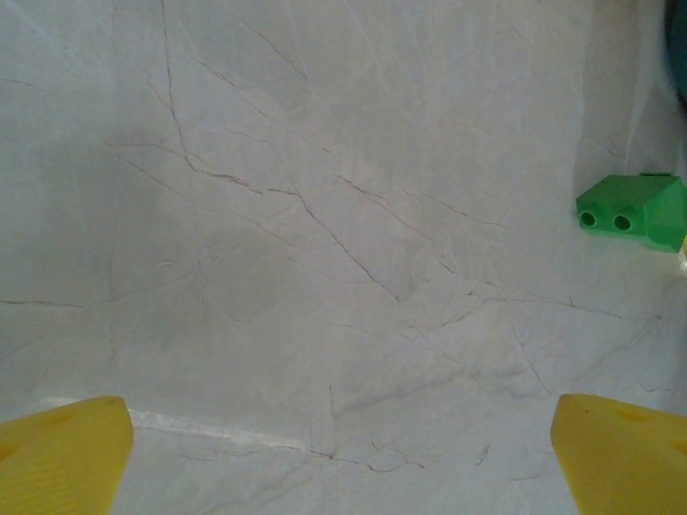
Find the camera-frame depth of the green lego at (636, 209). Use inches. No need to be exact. 7 in or so.
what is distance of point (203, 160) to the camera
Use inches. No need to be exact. Roughly 5 in from the viewpoint.
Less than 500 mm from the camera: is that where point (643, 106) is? yes
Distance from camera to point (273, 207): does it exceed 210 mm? no
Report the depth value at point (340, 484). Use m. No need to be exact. Roughly 0.17 m.
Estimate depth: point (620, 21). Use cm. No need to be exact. Roughly 20 cm from the viewpoint.
